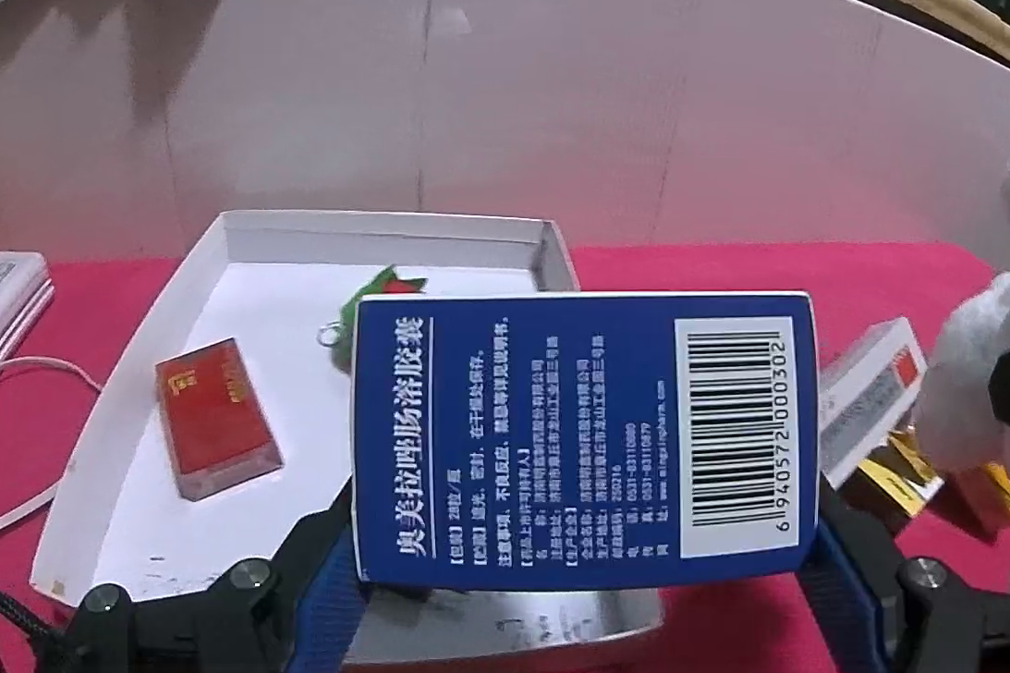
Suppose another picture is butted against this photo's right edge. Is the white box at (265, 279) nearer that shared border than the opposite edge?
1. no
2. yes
1
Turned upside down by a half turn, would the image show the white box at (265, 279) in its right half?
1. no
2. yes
2
